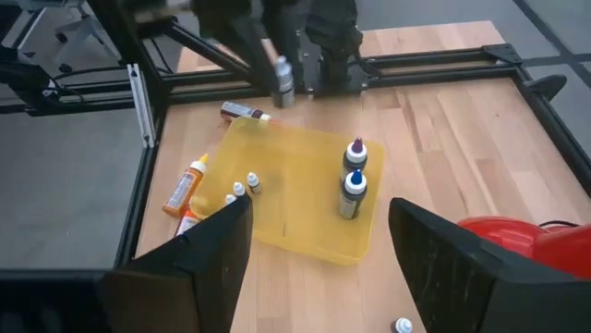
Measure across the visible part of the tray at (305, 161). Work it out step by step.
True size: about 21.0 cm
Edges: (275, 245), (301, 126)
Apparent size = sqrt((301 - 275)^2 + (245 - 126)^2) = 122 px
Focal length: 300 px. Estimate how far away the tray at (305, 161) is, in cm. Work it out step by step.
Depth = focal length * true size / apparent size = 300 * 21.0 / 122 = 51.6 cm
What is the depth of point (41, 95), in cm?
60.4
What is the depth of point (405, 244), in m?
0.094
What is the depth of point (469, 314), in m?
0.066
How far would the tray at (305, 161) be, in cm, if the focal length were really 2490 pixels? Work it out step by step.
Depth = focal length * true size / apparent size = 2490 * 21.0 / 122 = 428.6 cm
